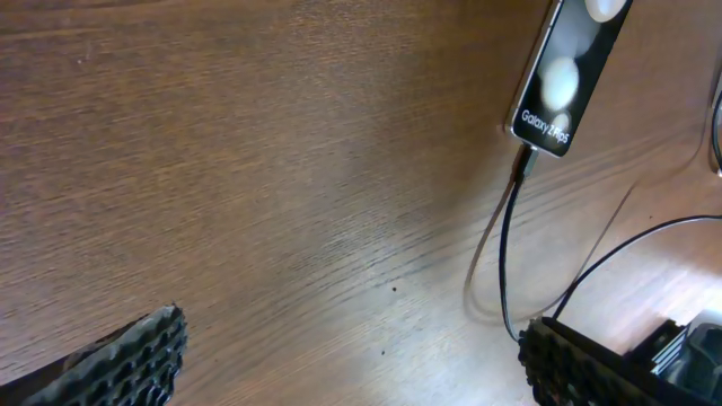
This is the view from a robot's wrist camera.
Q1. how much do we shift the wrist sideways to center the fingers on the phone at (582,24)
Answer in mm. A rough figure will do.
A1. Close to 144 millimetres right.

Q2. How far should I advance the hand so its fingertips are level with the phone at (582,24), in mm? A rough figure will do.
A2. That'd be 193 millimetres.

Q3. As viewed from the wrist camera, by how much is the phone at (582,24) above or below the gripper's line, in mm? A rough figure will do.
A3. I'd say 73 millimetres up.

